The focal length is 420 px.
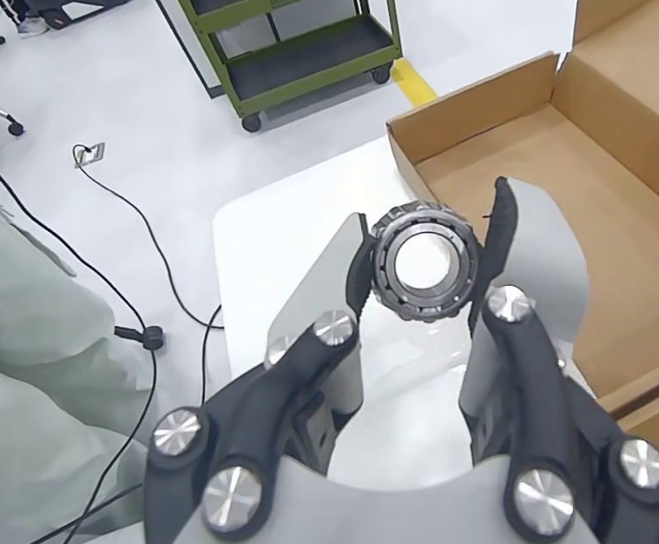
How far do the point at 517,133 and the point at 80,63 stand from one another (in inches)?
105.71

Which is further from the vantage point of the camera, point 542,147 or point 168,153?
point 168,153

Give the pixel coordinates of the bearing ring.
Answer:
(425, 272)

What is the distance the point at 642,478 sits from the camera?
0.198ft

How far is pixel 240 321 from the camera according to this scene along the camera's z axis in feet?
1.411

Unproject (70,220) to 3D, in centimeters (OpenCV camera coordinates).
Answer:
(-91.5, -19.0, 160.7)

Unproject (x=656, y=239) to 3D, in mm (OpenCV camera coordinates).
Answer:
(284, -25, 313)

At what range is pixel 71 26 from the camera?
107.07 inches

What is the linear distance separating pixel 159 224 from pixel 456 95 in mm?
1268

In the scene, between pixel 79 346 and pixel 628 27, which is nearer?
pixel 628 27

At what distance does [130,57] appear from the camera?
222.2cm

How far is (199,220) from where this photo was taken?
1.416m

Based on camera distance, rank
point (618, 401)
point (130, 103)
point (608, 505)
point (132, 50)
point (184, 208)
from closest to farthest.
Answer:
point (608, 505), point (618, 401), point (184, 208), point (130, 103), point (132, 50)

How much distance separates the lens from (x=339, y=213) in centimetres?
45.7

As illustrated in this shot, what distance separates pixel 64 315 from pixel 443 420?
546 mm

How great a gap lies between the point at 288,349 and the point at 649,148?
0.401 m

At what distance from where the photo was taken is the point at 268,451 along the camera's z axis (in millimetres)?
72

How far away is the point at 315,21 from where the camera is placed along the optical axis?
157.9 cm
